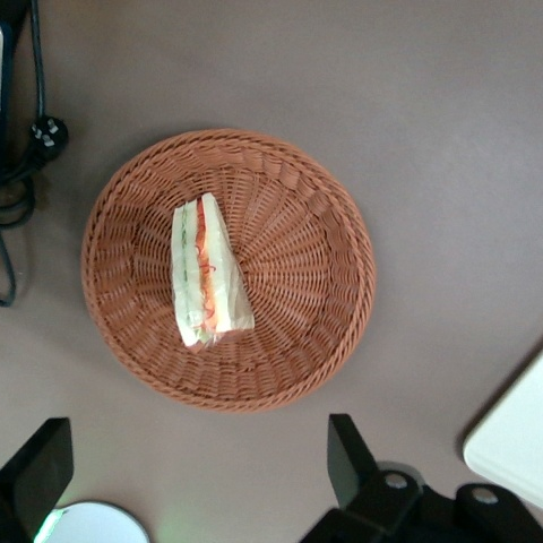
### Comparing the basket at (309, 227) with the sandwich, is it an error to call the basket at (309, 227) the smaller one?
yes

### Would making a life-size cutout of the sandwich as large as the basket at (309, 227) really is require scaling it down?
no

